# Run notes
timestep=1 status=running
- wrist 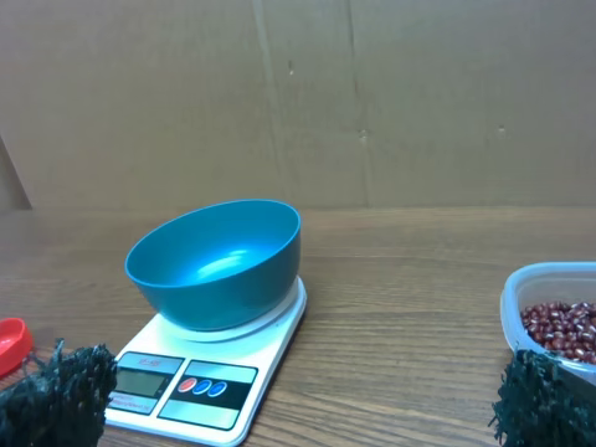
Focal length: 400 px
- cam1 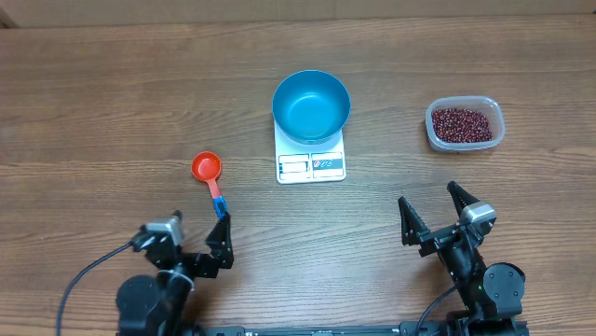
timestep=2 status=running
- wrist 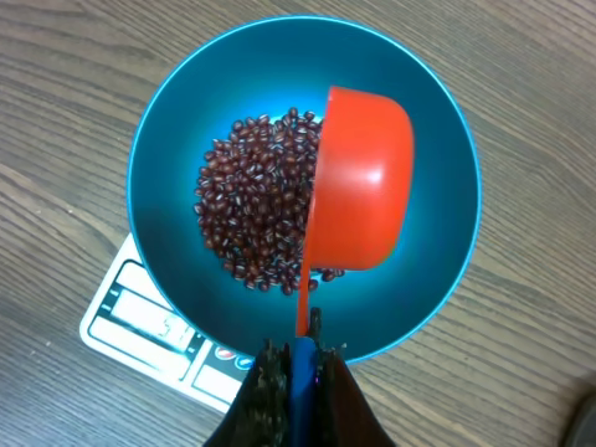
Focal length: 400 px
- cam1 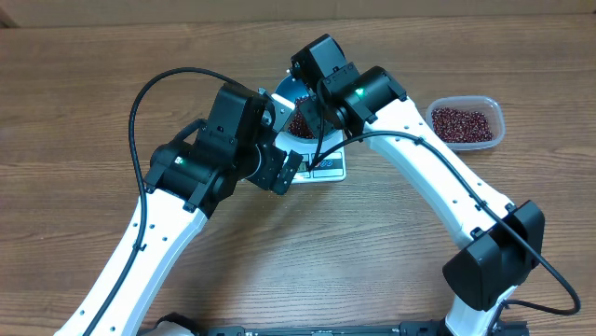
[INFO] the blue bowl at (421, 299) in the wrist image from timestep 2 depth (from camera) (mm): 202
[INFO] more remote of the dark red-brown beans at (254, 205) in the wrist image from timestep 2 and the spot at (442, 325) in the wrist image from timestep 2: spot at (442, 325) in the wrist image from timestep 2
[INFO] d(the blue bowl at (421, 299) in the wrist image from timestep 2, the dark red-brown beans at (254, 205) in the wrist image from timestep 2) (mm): 107
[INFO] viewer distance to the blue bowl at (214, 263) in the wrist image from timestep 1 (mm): 462
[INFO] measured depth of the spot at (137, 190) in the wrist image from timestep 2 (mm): 185
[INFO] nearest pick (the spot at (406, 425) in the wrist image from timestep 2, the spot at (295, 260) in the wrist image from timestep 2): spot at (295, 260) in the wrist image from timestep 2
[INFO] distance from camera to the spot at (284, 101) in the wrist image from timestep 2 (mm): 247
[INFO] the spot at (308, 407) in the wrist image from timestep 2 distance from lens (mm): 73
